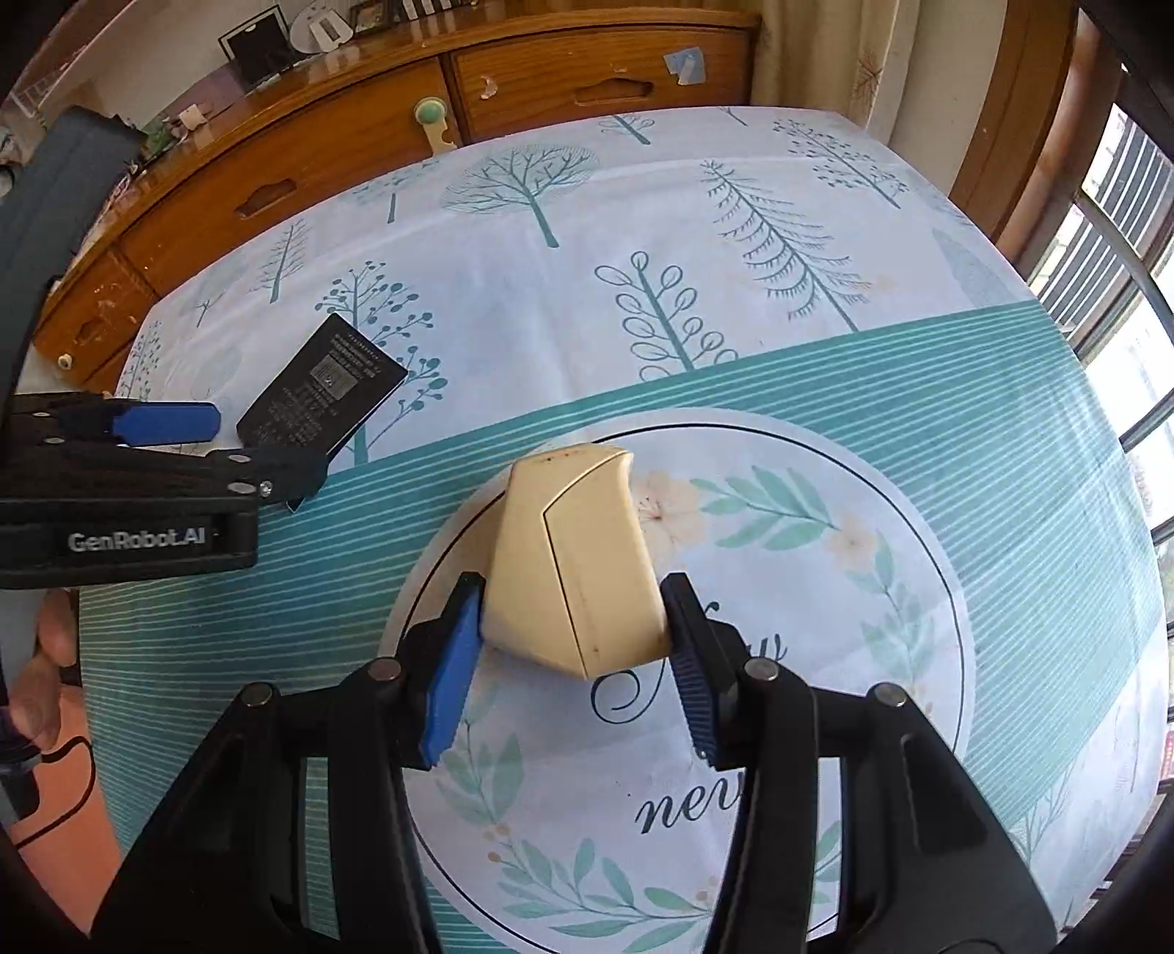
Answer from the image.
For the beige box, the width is four centimetres.
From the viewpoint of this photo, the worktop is sixteen centimetres away.
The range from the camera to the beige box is eleven centimetres.
